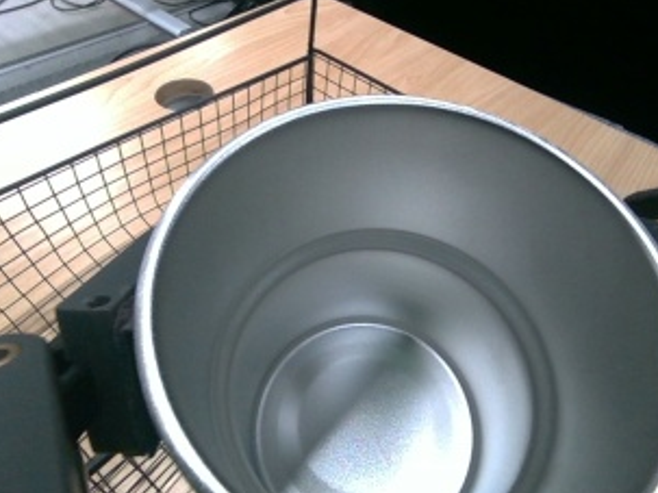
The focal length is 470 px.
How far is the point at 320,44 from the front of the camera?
503 millimetres

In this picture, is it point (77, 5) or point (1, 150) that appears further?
point (77, 5)

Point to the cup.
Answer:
(407, 311)

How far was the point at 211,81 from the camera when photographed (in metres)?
0.45

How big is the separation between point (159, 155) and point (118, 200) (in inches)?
2.13

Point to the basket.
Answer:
(48,213)

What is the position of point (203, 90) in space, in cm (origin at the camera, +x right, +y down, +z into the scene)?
(-11.3, -14.2, 44.1)

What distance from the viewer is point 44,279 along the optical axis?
0.30 m

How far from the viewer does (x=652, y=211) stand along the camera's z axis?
32.7 cm

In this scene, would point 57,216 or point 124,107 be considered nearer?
point 57,216

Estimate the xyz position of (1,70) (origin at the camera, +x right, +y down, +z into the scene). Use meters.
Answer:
(-1.005, -0.544, 1.558)

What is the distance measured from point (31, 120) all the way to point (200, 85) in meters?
0.14

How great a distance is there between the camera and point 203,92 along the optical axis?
440 millimetres

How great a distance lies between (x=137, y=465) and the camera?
0.22m

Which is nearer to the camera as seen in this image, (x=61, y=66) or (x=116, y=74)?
(x=116, y=74)

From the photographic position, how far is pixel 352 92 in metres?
0.44

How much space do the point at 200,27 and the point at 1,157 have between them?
5.330 feet

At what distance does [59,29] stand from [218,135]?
68.75 inches

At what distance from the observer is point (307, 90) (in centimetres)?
36.7
